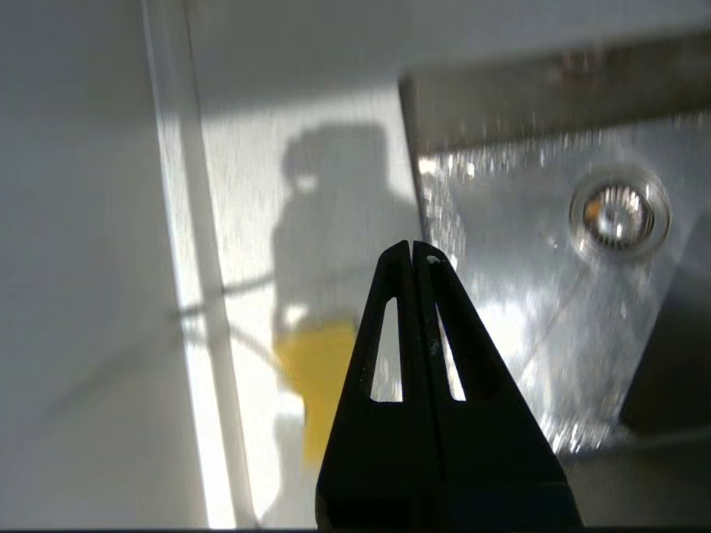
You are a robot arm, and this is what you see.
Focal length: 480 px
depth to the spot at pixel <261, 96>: 15 in
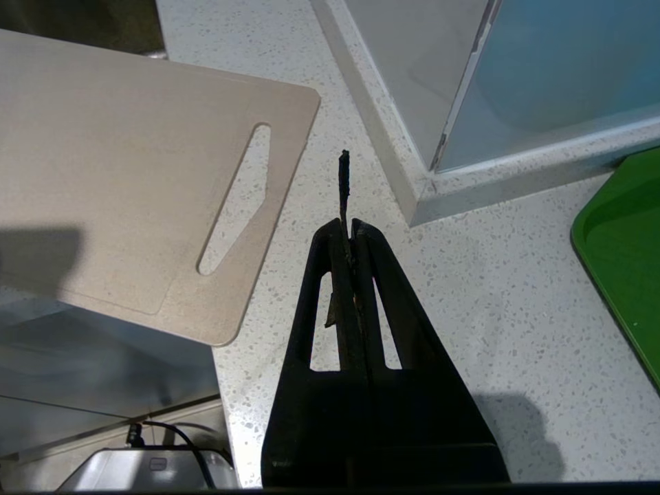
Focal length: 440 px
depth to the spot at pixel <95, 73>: 16 in
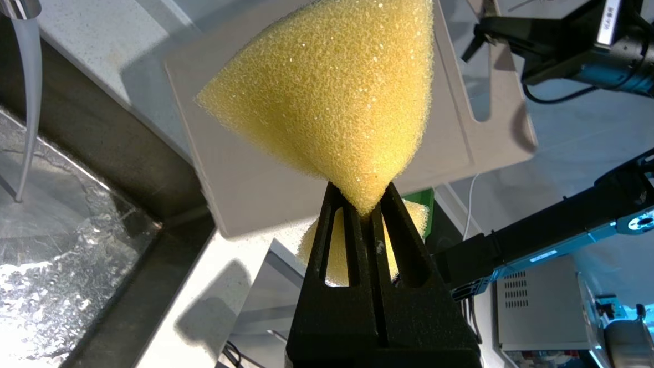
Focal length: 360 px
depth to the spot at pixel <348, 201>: 4 in
